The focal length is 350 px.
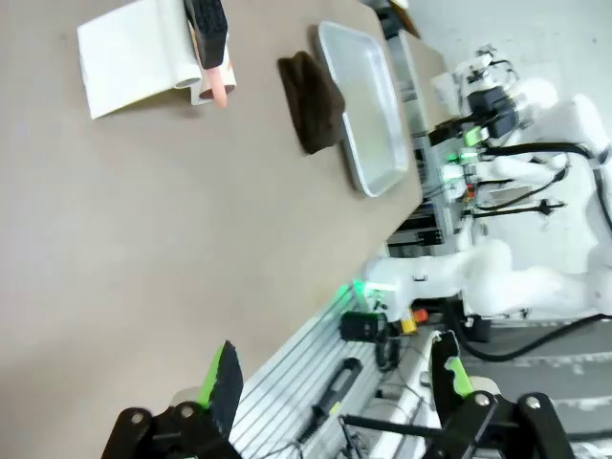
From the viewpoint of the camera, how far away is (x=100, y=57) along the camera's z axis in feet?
0.838

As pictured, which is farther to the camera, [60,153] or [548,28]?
[548,28]

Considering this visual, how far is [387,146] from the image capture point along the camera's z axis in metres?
0.812

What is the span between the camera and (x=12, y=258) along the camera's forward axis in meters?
0.206

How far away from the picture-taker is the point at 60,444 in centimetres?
20.8

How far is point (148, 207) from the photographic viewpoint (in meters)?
0.319

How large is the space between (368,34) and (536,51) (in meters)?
3.113

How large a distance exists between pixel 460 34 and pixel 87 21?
3.755 m

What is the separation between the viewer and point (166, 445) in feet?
0.284

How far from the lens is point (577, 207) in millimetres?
2719

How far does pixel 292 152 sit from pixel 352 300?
524mm

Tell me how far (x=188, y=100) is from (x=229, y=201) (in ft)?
0.422

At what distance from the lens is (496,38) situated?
274.7 cm

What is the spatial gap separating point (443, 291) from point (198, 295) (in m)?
0.728

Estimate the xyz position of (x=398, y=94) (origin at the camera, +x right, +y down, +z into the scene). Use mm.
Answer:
(258, -393, 892)

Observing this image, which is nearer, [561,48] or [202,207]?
[202,207]

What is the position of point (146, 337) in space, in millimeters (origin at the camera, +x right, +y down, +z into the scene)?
(-155, 100, 303)

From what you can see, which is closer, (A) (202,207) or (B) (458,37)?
(A) (202,207)

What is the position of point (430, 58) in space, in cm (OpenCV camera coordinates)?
(83.3, -117.4, 200.6)

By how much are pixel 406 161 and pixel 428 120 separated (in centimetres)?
109.7

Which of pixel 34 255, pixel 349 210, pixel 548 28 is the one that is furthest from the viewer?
pixel 548 28

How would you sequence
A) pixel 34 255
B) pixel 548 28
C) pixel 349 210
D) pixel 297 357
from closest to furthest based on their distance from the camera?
1. pixel 34 255
2. pixel 349 210
3. pixel 297 357
4. pixel 548 28

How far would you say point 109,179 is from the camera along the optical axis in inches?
11.20
